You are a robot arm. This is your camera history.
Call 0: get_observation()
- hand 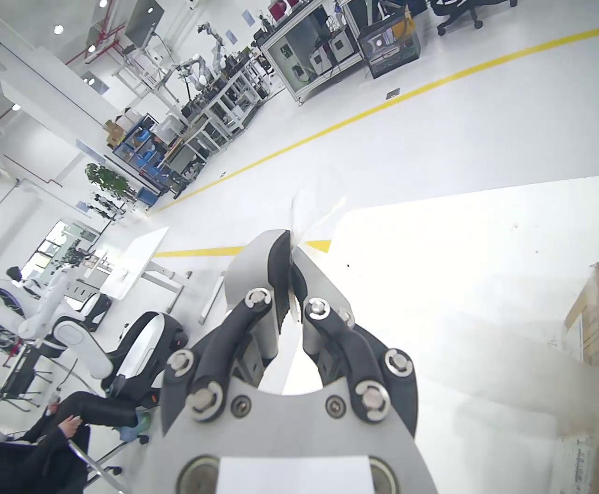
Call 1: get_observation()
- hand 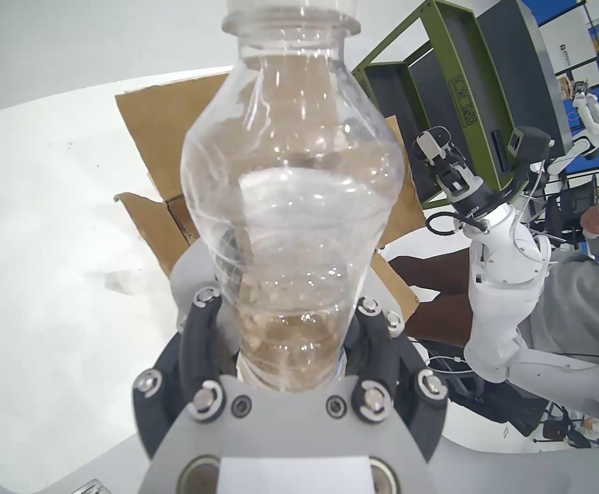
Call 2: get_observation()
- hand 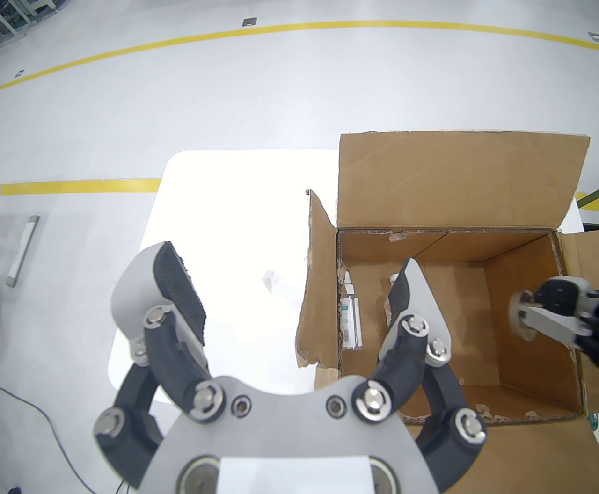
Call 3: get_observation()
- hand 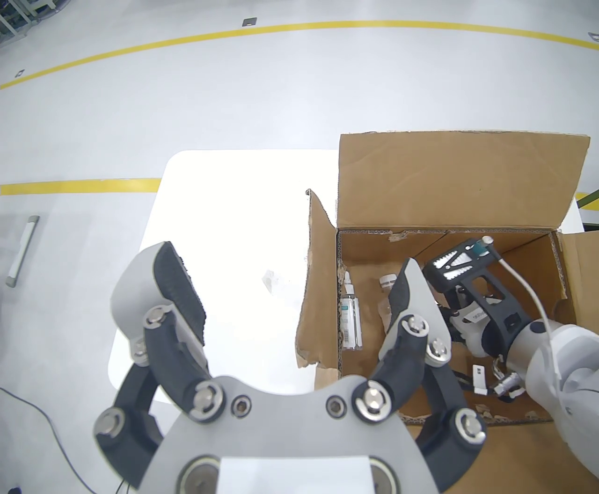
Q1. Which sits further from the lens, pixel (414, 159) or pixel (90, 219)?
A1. pixel (90, 219)

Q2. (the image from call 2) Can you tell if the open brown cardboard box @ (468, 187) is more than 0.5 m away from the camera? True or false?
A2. false

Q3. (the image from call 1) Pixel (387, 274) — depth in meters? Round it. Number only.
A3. 0.4

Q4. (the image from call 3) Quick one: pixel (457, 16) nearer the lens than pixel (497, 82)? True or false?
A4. false

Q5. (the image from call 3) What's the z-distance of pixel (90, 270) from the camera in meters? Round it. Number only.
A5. 1.2

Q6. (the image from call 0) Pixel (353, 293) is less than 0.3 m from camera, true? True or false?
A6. false

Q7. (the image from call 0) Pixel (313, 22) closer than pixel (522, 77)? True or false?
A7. false

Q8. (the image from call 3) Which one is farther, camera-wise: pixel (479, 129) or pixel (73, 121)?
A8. pixel (73, 121)

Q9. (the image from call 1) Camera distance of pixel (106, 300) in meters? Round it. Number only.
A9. 0.4

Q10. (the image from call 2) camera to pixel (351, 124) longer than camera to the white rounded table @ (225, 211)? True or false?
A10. true

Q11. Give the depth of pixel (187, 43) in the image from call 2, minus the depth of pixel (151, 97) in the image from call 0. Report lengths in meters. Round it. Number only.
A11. -3.3

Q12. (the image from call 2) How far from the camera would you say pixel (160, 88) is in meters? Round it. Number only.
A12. 1.6

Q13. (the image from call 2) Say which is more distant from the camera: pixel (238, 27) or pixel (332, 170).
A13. pixel (238, 27)

